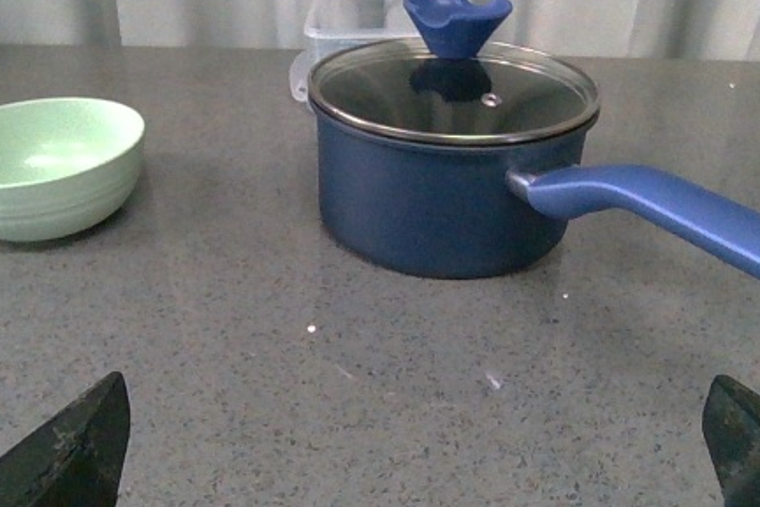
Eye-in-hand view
**Question:** Check whether the green bowl at (30, 166) sits less than 0.62 m away from the jaw tips. Reply YES or NO.
**Answer:** YES

